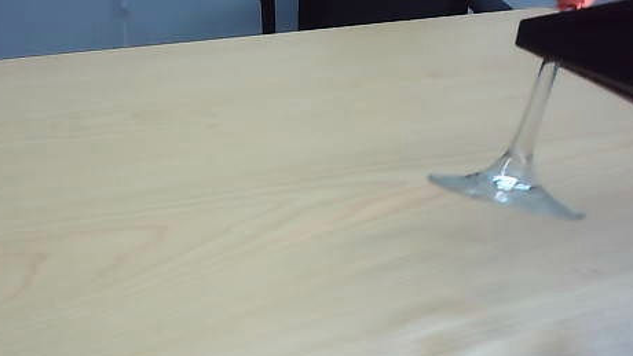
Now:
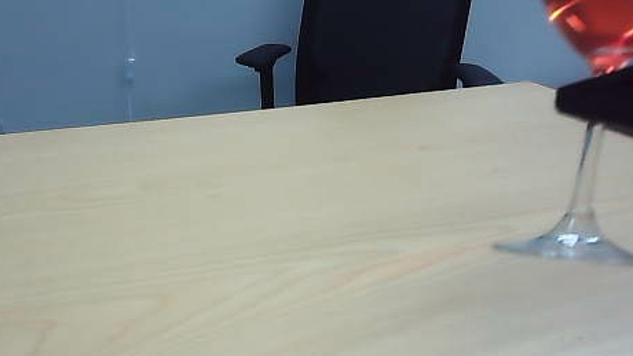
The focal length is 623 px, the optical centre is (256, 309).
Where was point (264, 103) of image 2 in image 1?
[265, 29]
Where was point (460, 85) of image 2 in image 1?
[470, 11]
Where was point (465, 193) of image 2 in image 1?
[477, 121]
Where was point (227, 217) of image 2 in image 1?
[227, 147]
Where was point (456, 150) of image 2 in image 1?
[468, 77]
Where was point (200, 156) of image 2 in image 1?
[197, 82]
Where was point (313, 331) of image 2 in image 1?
[316, 264]
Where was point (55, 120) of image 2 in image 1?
[47, 52]
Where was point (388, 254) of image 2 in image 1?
[396, 185]
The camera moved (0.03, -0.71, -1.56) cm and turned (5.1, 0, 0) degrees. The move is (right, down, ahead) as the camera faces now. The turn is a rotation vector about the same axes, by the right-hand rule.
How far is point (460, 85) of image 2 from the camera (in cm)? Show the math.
Match in image 1: (470, 11)
Lens distortion: small
Corrected for the turn = (470, 11) rotated by (-5.1, 0, 0) degrees = (462, 77)
Shift in y = 77 − 85 = -8 px, too small to triangulate
Estimated depth ≈ 156.4 cm
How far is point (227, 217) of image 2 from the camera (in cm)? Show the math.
Match in image 1: (227, 147)
Lens distortion: small
Corrected for the turn = (227, 147) rotated by (-5.1, 0, 0) degrees = (228, 205)
Shift in y = 205 − 217 = -12 px
Pixels from centre = 205 − 309 = -104 px
Depth = (focal length × move down − pixels from centre × move ahead) / shift = (623 × (-0.71) − (-104) × (-1.56)) / (-12) = (-442.33 − 162.24) / (-12) = -604.57 / (-12) = 50.4 cm
